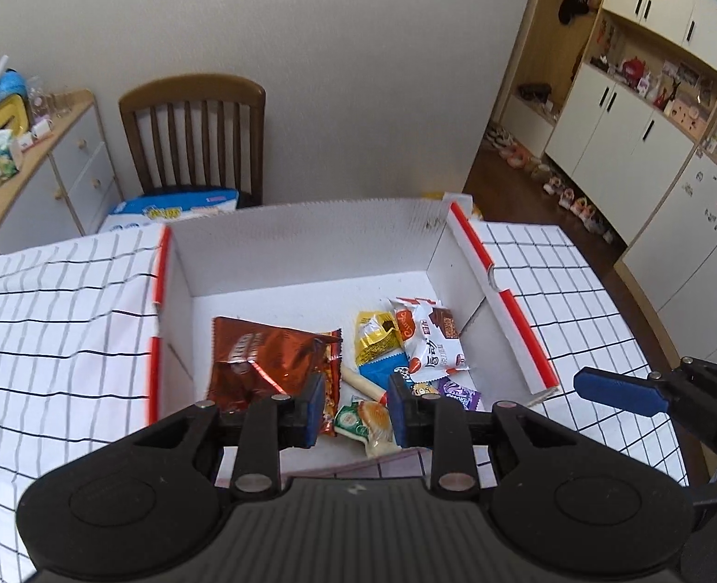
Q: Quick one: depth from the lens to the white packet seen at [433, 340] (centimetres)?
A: Approximately 30.7 centimetres
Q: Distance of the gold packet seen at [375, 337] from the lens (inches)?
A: Approximately 12.1 inches
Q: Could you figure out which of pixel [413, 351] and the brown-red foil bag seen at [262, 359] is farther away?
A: Pixel [413, 351]
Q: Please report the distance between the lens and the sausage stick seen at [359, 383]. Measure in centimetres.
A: Approximately 30.2 centimetres
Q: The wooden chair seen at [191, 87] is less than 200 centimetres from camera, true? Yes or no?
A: Yes
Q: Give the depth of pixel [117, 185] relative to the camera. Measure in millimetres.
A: Approximately 909 millimetres
